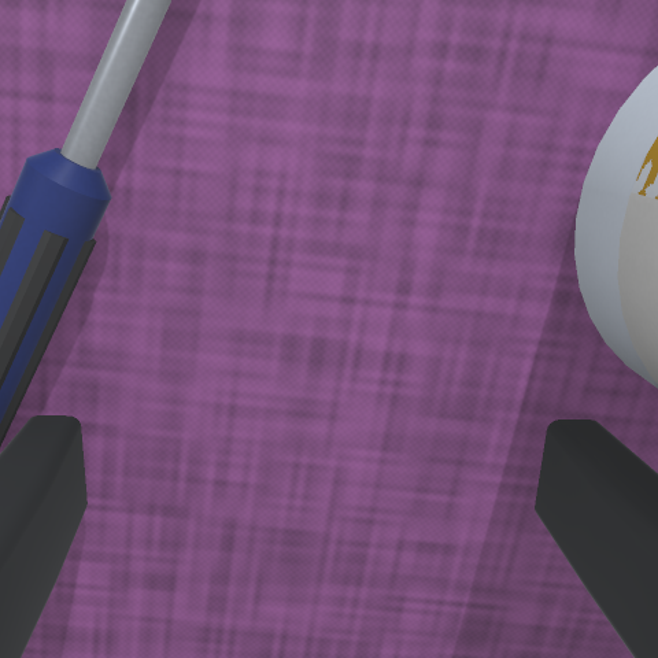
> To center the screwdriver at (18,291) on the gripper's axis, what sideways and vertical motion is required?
1.8 inches to the left and 1.3 inches up, roughly.
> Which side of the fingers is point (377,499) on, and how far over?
Something like 0.5 inches to the right.
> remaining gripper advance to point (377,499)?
Looks like 0.3 inches.
